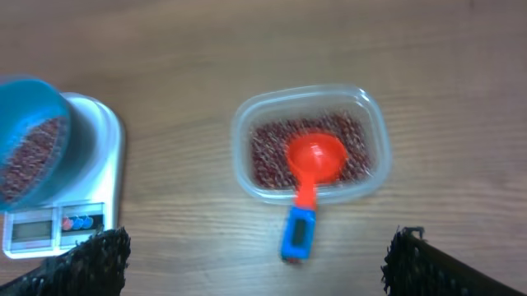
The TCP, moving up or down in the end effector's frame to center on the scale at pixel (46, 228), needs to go 17.6 cm down.
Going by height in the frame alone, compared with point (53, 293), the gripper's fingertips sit higher.
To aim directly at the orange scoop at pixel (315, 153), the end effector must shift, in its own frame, down.
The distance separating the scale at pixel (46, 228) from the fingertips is 39.3 cm.
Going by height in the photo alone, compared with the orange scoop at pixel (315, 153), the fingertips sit lower.
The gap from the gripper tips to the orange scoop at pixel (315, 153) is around 23.6 cm.
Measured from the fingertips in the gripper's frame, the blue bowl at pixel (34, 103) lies 32.0 cm to the left, 2.7 cm down and 28.8 cm forward.
